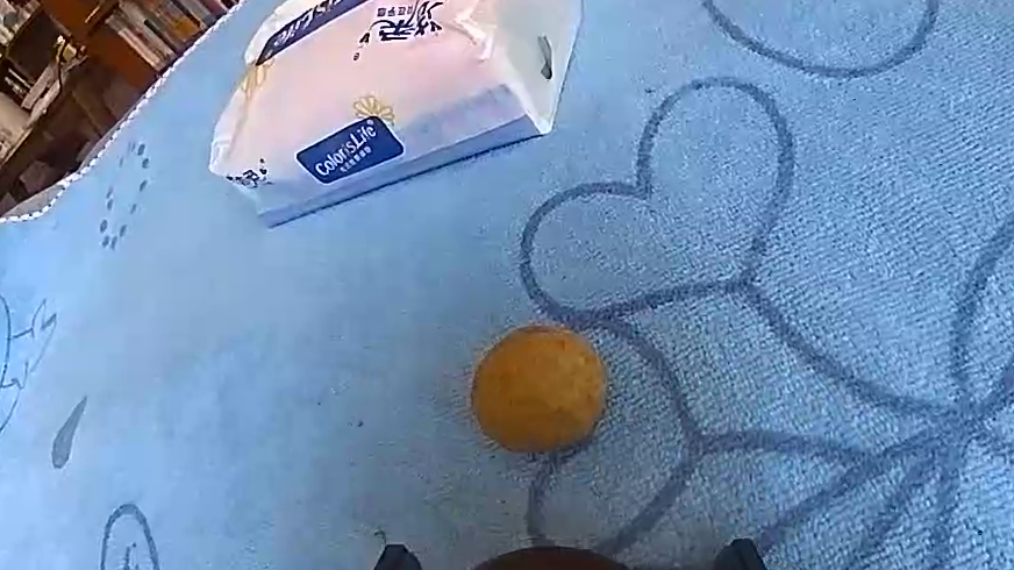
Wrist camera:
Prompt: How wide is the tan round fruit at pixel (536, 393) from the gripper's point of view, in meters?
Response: Roughly 0.027 meters.

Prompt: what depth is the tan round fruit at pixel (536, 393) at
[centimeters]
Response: Roughly 13.9 centimeters.

